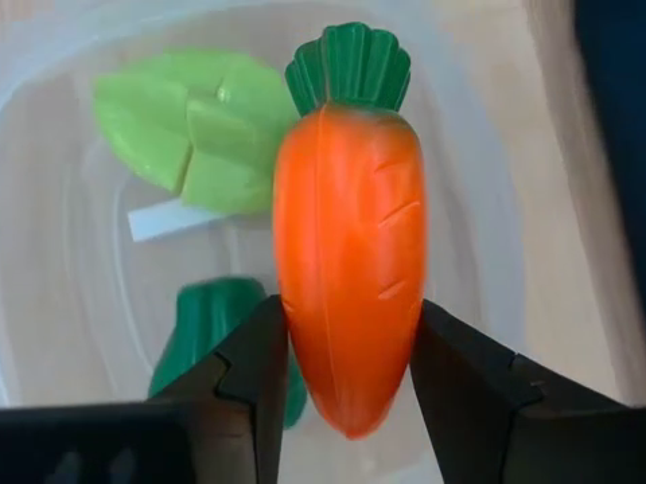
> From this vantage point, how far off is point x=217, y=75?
Roughly 13.3 cm
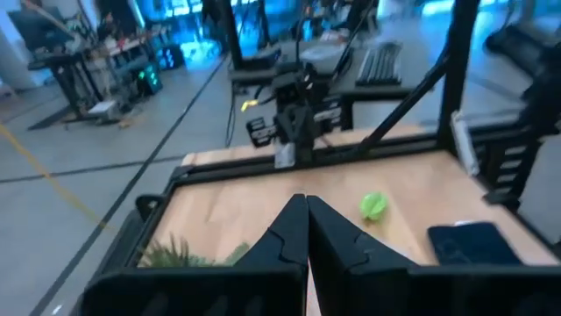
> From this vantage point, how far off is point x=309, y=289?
Roughly 45.9 cm
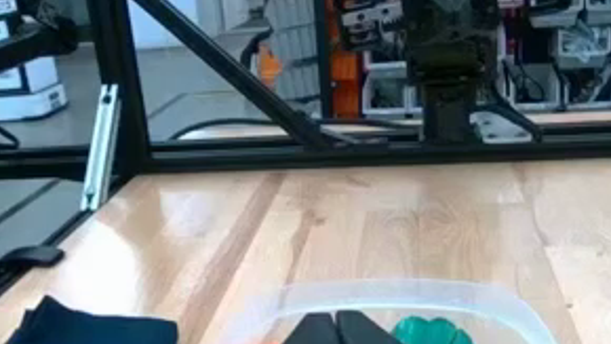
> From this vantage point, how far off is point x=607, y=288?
Roughly 45.6 cm
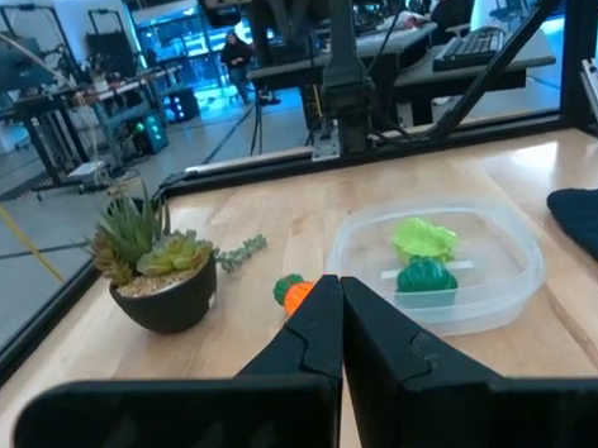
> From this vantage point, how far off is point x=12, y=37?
Roughly 384.6 cm
